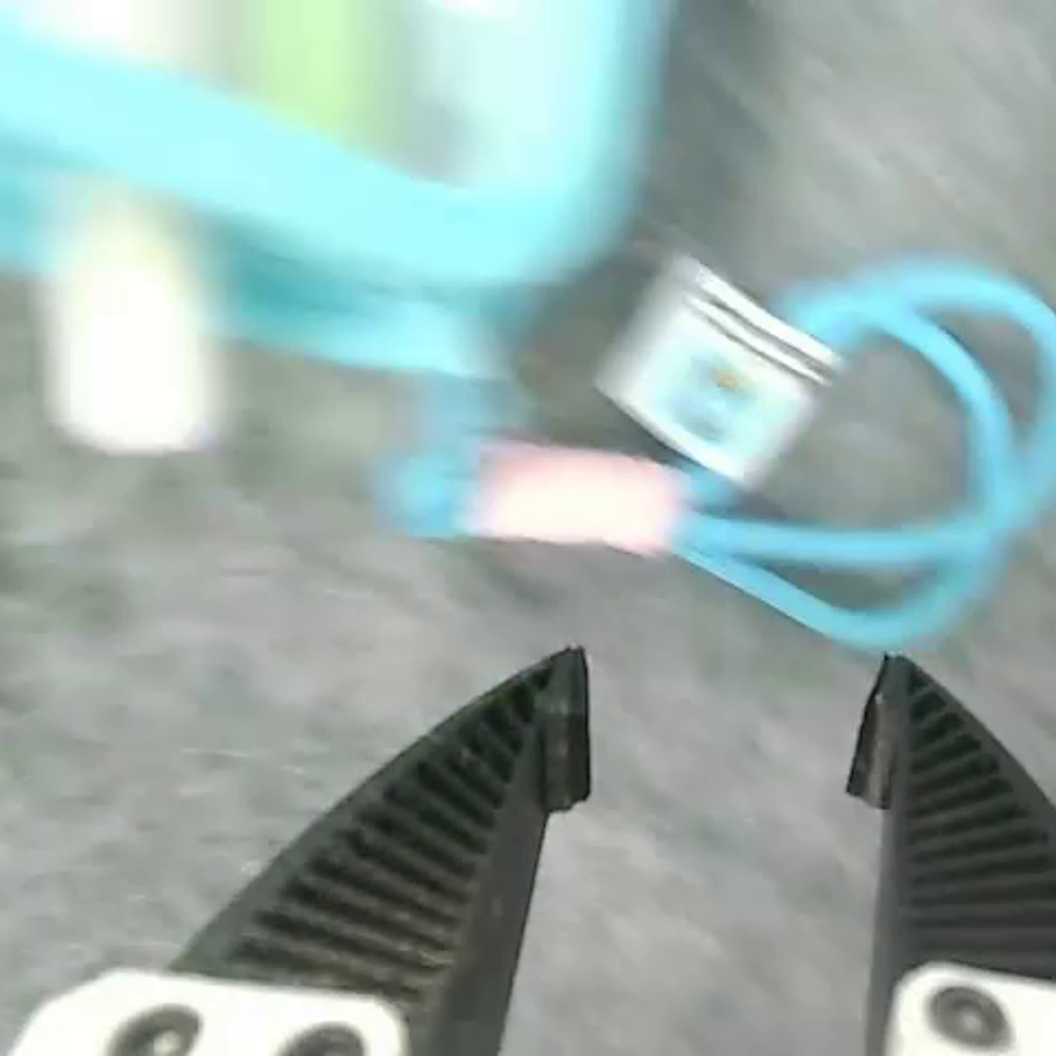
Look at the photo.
> What's the distance to the small white tag located at (711, 372) from the camera position in inches?
7.1 inches.
> Can you estimate how wide the small white tag located at (711, 372) actually is in inches?
1.4 inches.
